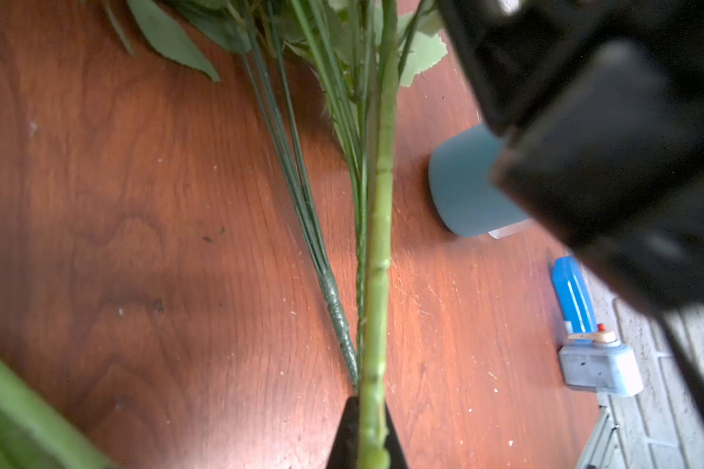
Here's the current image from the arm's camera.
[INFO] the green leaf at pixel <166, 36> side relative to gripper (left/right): Left.
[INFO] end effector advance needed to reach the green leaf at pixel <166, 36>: 0.10 m.
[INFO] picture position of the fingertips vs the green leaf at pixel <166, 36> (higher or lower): Lower.
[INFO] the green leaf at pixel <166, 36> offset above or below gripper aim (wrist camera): 0.12 m up.
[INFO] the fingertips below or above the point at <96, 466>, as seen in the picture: Above.
